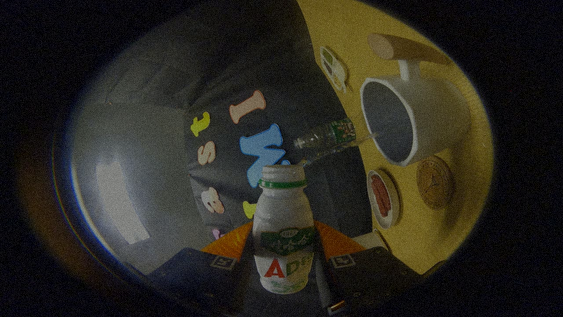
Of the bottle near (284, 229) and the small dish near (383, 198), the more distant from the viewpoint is the small dish.
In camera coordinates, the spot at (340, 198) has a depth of 64 centimeters.
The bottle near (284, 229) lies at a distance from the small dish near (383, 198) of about 30 centimeters.
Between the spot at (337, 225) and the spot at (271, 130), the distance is 68 centimeters.
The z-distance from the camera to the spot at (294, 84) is 74 centimeters.
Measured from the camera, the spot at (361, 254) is 6 centimeters away.
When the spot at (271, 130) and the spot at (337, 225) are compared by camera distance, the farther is the spot at (271, 130).
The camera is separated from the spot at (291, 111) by 76 centimeters.
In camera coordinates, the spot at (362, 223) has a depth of 59 centimeters.
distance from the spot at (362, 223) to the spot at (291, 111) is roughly 78 centimeters
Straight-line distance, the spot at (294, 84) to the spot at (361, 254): 91 centimeters.
